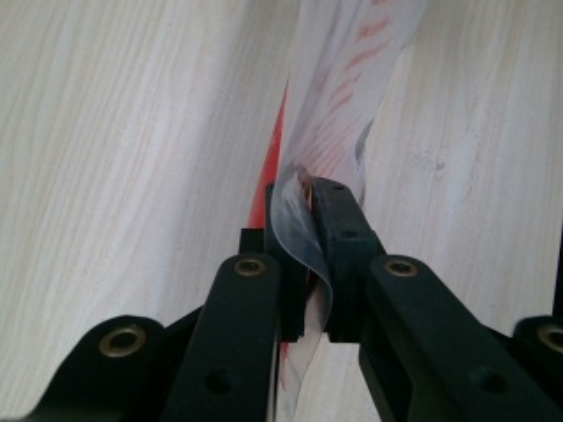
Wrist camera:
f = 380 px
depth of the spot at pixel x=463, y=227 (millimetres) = 234
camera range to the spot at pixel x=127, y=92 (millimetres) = 267
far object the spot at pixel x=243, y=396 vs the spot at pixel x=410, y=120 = spot at pixel x=410, y=120
